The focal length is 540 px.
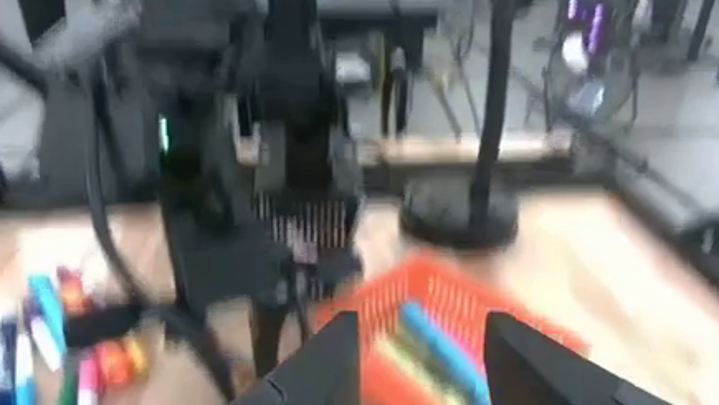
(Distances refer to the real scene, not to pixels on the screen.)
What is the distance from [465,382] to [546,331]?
65mm

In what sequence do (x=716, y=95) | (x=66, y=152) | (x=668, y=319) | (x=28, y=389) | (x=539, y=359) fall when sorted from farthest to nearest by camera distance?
(x=716, y=95), (x=668, y=319), (x=28, y=389), (x=66, y=152), (x=539, y=359)

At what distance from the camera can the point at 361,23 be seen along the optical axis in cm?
109.2

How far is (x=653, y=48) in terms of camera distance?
4075 millimetres

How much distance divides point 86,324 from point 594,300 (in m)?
0.40

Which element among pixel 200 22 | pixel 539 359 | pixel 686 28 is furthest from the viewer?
pixel 686 28

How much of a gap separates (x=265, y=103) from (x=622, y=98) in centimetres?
331.7

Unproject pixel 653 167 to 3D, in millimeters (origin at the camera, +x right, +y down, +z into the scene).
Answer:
(1552, -182, 2796)

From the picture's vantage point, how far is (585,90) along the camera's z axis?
3.24 metres

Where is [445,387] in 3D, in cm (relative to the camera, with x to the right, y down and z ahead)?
(5.8, 12.5, 35.2)

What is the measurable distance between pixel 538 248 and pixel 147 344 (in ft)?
1.23

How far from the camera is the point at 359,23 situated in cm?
109.2

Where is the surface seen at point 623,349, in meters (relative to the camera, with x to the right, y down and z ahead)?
(0.210, 0.117, 0.412)

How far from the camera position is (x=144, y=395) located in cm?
37.0

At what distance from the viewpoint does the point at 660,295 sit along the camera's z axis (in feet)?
1.56

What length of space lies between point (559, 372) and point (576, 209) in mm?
586

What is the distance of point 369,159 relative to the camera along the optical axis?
69.7 centimetres

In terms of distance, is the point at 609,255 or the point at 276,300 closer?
the point at 276,300

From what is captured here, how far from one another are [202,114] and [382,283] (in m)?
0.18

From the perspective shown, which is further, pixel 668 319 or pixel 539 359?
pixel 668 319

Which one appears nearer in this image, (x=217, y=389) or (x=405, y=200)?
(x=217, y=389)

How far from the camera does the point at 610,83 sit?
3.34m

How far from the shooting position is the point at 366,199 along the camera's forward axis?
2.054ft
